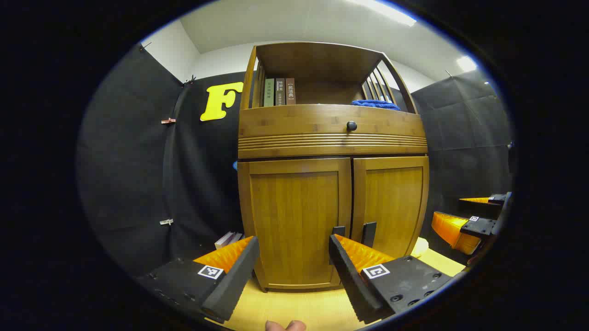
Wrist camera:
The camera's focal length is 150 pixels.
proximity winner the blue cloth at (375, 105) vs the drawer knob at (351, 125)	The drawer knob.
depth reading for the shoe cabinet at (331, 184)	35.3 cm.
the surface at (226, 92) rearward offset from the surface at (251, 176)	45.9 cm.
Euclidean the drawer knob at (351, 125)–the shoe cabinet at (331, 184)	17.2 cm.
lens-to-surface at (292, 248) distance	35.4 cm.
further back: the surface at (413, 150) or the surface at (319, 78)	The surface at (319, 78).
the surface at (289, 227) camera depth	35.4 cm.
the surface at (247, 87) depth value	39.4 cm.
